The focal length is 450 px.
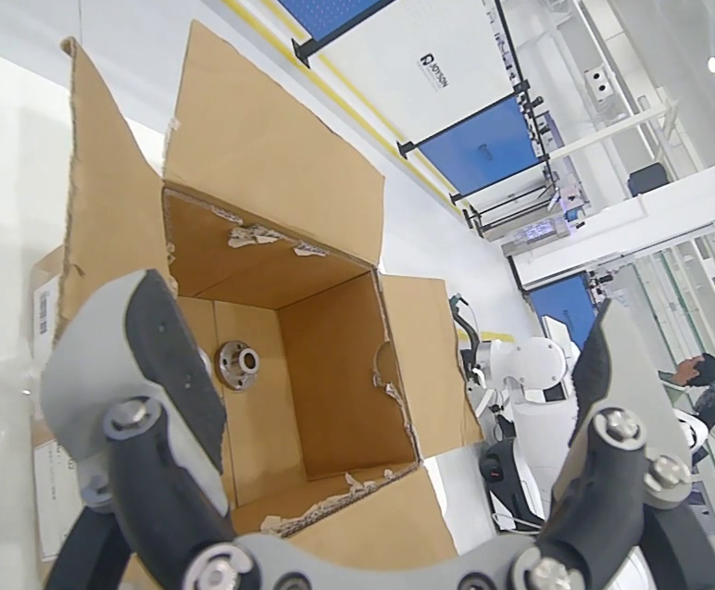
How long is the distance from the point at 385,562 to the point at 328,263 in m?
0.297

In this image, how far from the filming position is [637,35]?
638.2cm

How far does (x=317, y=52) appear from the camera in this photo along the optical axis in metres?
2.465

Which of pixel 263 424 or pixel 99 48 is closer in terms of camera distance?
pixel 263 424

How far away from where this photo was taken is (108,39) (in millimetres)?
1333

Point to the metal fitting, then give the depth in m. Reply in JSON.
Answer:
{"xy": [237, 363], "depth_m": 0.510}

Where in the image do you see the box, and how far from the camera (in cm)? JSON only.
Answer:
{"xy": [338, 385], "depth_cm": 55.2}

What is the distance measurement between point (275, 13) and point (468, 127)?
1.786 metres

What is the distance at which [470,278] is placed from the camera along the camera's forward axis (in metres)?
4.361

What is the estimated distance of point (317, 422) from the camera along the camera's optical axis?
56.1cm

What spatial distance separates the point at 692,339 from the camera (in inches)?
258.79

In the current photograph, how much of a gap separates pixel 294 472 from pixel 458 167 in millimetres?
3953

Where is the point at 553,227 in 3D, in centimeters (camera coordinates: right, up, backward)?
(272.6, 94.1, -597.2)

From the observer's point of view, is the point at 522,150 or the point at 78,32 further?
the point at 522,150

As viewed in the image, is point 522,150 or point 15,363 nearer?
point 15,363

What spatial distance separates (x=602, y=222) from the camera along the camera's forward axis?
5823 millimetres

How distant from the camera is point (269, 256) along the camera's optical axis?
451mm

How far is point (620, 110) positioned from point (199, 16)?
6419 millimetres

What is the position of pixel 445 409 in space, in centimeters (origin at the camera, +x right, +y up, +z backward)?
(11.3, -14.6, -56.0)
